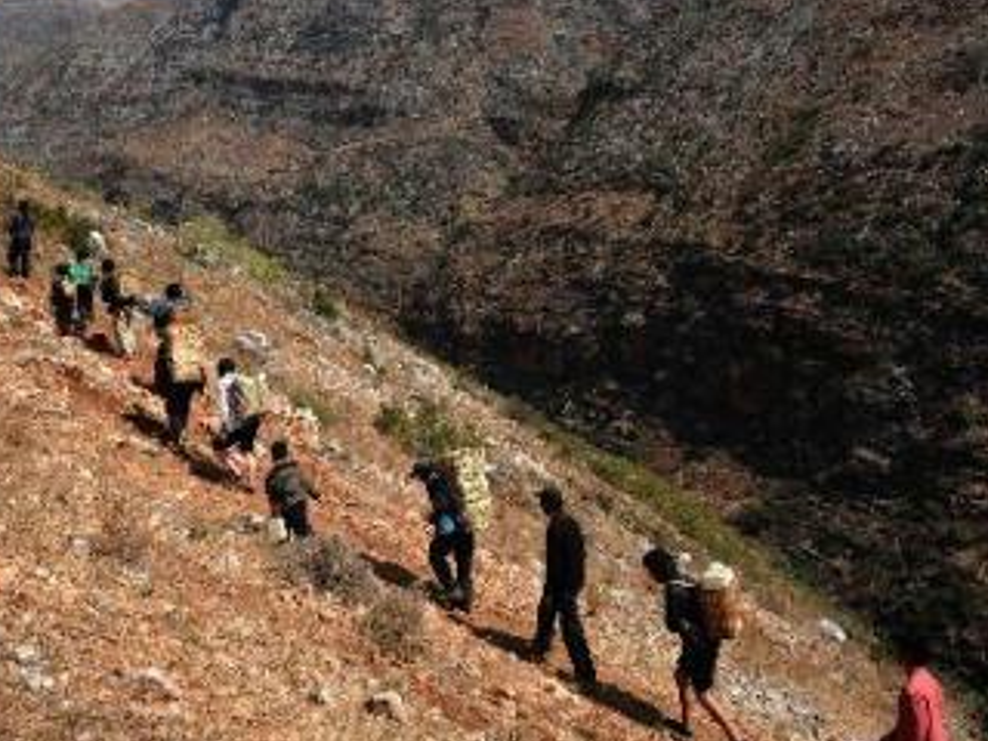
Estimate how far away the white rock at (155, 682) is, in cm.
998.4
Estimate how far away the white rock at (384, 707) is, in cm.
1097.7
